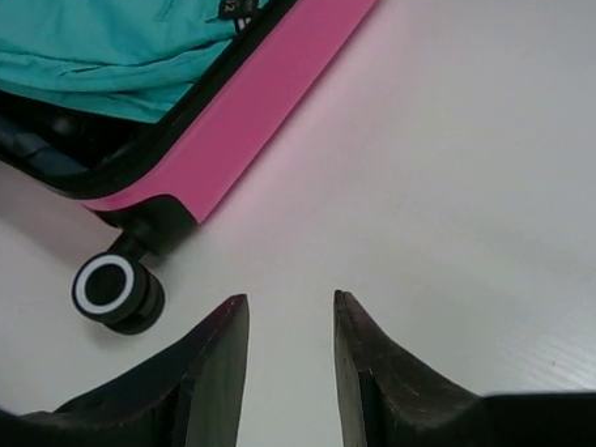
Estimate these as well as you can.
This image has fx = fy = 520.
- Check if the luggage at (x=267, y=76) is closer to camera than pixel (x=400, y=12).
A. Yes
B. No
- A
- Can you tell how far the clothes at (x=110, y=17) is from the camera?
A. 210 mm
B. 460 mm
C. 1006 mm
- B
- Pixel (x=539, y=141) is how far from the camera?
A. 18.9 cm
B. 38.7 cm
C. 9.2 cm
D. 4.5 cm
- B
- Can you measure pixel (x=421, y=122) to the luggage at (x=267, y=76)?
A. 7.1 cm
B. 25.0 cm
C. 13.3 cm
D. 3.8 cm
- C
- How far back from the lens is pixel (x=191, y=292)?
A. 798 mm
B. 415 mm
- B
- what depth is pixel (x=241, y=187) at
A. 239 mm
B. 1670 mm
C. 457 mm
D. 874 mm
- C
